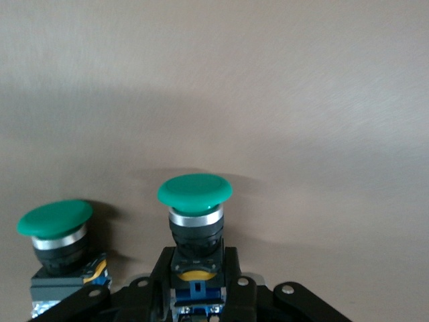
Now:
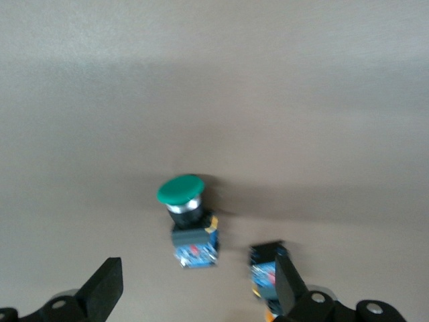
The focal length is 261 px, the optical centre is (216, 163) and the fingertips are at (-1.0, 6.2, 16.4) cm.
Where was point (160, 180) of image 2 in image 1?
[38, 201]
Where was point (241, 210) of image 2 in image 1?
[145, 254]
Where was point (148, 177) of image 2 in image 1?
[23, 195]
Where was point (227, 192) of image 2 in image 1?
[127, 228]
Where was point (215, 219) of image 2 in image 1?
[103, 266]
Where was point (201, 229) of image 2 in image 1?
[78, 279]
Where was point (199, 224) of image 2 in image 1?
[79, 270]
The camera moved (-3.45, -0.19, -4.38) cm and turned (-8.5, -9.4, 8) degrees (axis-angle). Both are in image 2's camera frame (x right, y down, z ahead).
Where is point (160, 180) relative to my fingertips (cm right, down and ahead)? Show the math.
Same point in image 1: (38, 201)
Lens distortion: small
Without the rotation = (38, 201) rotated by (8.5, 9.4, -8) degrees = (101, 180)
Parallax in x = 101 - 160 = -59 px
Pixels from centre = 101 - 216 = -115 px
Depth = (focal length * move right - pixels from centre * move ahead) / parallax = (261 * (-3.45) - (-115) * (-4.38)) / (-59) = (-900.45 - 503.7) / (-59) = -1404.15 / (-59) = 23.8 cm
Right of the camera = (x - centre x) * depth / focal length = (160 - 216) * 23.8 / 261 = -5.1 cm
Down from the camera = (y - centre y) * depth / focal length = (180 - 163) * 23.8 / 261 = 1.6 cm
Offset = (right, down, depth) - fingertips = (-5.1, 1.6, 23.8) - (-1.0, 6.2, 16.4) = (-4.1, -4.6, 7.4) cm
Between the fingers? no
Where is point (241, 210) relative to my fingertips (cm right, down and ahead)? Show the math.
Same point in image 1: (145, 254)
Lens distortion: small
Without the rotation = (145, 254) rotated by (8.5, 9.4, -8) degrees = (201, 216)
Parallax in x = 201 - 241 = -40 px
Pixels from centre = 201 - 216 = -15 px
Depth = (focal length * move right - pixels from centre * move ahead) / parallax = (261 * (-3.45) - (-15) * (-4.38)) / (-40) = (-900.45 - 65.7) / (-40) = -966.15 / (-40) = 24.2 cm
Right of the camera = (x - centre x) * depth / focal length = (241 - 216) * 24.2 / 261 = 2.3 cm
Down from the camera = (y - centre y) * depth / focal length = (210 - 163) * 24.2 / 261 = 4.4 cm
Offset = (right, down, depth) - fingertips = (2.3, 4.4, 24.2) - (-1.0, 6.2, 16.4) = (3.3, -1.8, 7.8) cm
Between the fingers? no
